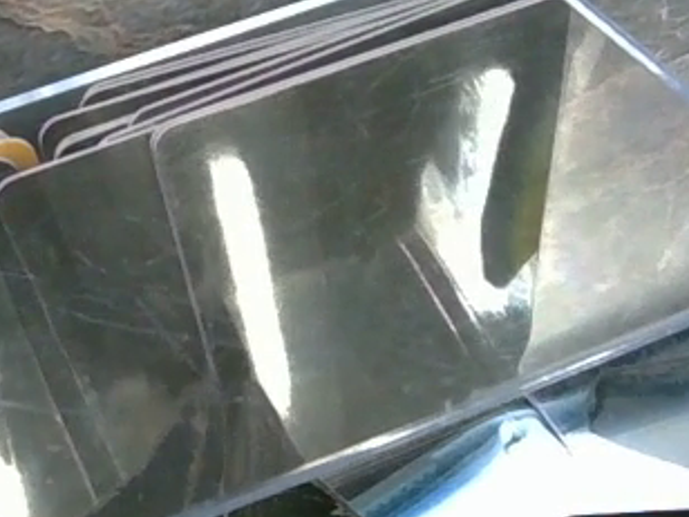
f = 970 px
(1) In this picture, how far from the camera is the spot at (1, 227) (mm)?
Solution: 118 mm
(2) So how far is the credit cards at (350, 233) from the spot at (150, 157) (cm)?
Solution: 2.8 cm
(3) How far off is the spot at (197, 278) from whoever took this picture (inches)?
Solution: 4.9 in
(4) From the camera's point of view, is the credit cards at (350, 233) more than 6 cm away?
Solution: yes
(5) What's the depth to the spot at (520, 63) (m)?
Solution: 0.130 m
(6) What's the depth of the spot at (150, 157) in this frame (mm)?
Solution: 121 mm
